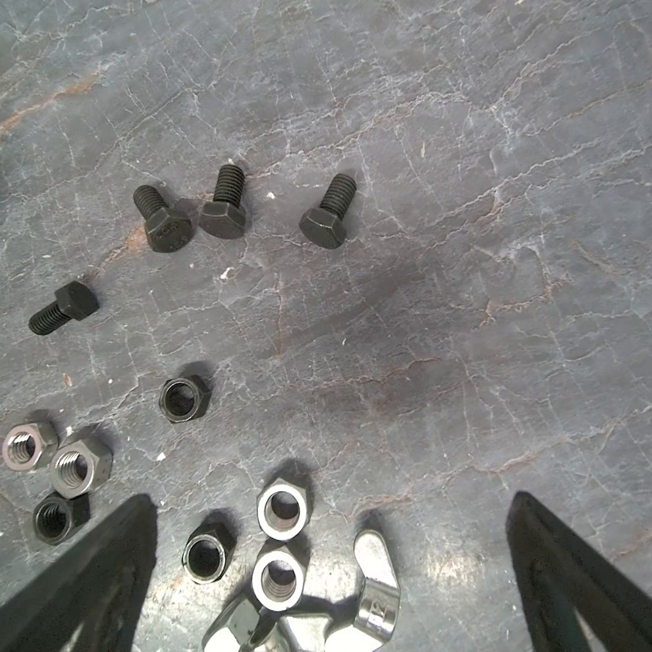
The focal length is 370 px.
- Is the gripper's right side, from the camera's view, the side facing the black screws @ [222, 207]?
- no
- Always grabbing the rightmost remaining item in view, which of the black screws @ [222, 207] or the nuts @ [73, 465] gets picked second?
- the nuts
